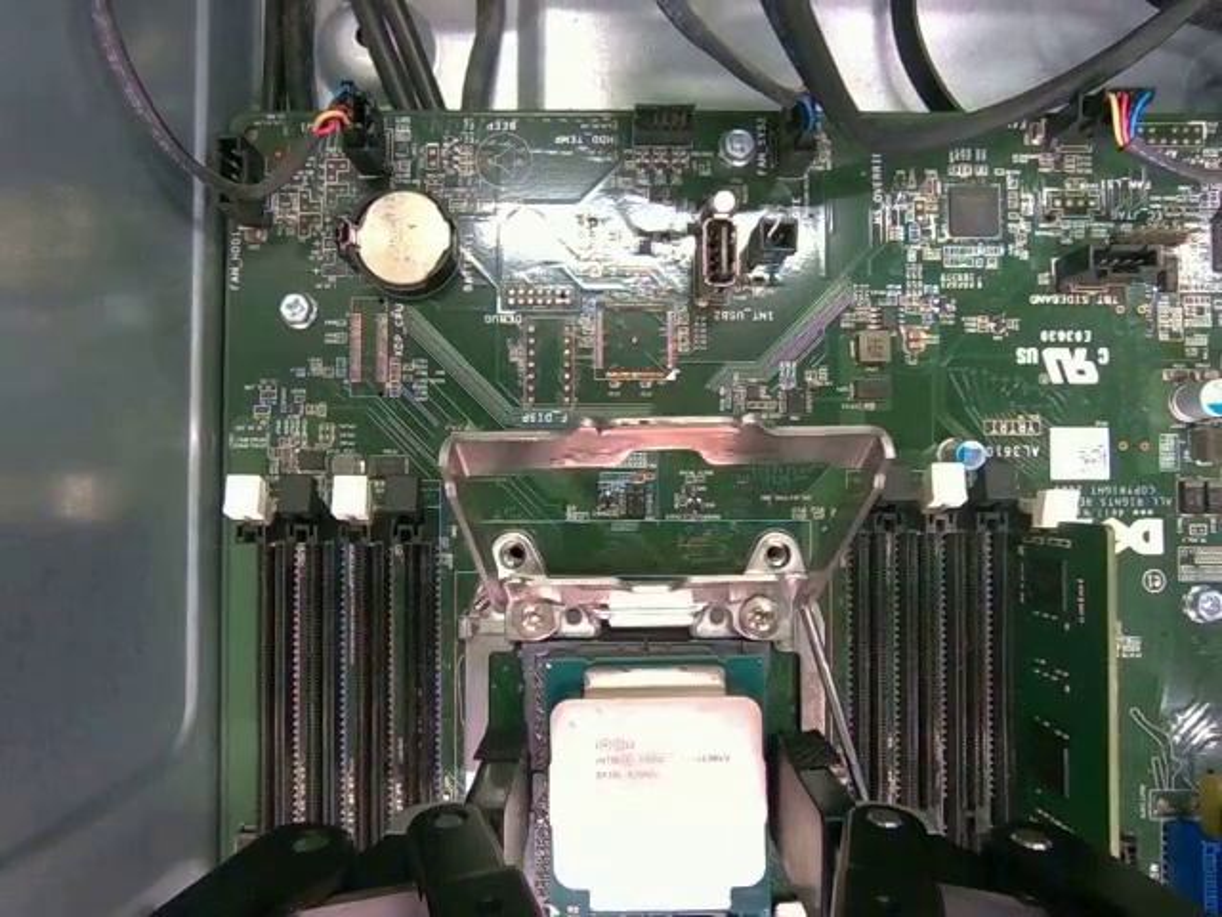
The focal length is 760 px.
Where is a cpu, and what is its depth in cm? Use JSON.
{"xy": [659, 801], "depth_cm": 15.1}
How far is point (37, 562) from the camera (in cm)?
11.3
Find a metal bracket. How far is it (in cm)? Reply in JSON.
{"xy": [665, 442], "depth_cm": 16.3}
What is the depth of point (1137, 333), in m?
0.165
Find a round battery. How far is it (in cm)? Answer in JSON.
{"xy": [405, 237], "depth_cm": 15.9}
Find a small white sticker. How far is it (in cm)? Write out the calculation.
Position in the image: (1077, 451)
Edges: (1049, 453), (1110, 453)
Span in the image = 1110 − 1049 = 61 px
Real span ≈ 1.4 cm
Distance = focal length × real span ÷ span in the image = 760 × 1.4 ÷ 61 = 17.4 cm
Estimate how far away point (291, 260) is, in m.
0.164
